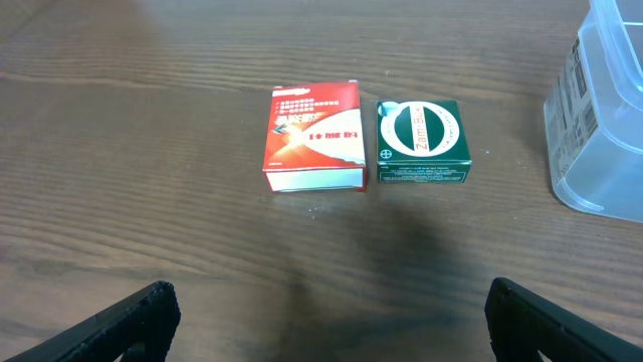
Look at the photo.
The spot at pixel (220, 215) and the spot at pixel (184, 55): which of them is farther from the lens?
The spot at pixel (184, 55)
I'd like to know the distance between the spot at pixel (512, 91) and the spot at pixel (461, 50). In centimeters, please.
Roughly 7.1 cm
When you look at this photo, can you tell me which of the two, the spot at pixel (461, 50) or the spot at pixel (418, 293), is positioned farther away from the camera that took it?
The spot at pixel (461, 50)
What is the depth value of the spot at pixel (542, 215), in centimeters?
Roughly 21.6 cm
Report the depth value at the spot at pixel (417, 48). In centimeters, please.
Roughly 33.3 cm
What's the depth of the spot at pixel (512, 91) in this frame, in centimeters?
Roughly 28.5 cm
